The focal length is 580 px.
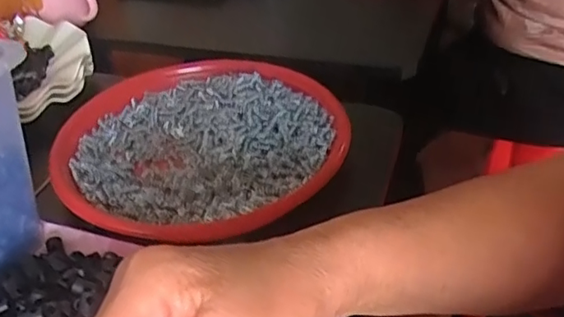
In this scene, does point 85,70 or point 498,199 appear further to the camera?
point 85,70

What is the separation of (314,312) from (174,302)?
6.0 centimetres

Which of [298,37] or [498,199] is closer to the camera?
[498,199]

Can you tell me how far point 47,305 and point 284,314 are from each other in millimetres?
172

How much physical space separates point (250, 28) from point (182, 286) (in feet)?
2.13

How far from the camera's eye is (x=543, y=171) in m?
0.35

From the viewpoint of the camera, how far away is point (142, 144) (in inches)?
19.71

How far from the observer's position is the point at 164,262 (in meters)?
0.23

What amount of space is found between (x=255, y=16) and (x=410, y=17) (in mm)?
219

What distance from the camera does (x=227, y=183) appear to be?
446mm

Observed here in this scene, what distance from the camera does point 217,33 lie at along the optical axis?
825 mm

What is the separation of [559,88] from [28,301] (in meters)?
0.80

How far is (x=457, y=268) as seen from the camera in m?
0.30

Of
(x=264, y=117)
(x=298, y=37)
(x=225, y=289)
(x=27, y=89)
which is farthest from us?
(x=298, y=37)

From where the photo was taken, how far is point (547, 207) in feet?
1.07

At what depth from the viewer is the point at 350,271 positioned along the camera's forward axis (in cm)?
26.3

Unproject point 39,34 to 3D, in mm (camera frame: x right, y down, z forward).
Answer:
(-263, -134, 627)

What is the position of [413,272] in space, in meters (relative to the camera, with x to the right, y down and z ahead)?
(0.065, 0.056, 0.285)

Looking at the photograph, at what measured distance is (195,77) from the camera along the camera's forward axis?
1.877 feet

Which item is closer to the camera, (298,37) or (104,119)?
(104,119)

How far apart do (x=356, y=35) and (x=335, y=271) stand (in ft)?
2.02

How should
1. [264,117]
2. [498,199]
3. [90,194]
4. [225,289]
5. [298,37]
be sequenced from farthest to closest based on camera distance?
[298,37], [264,117], [90,194], [498,199], [225,289]

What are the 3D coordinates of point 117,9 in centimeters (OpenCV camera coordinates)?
(-23.1, -21.0, 81.5)
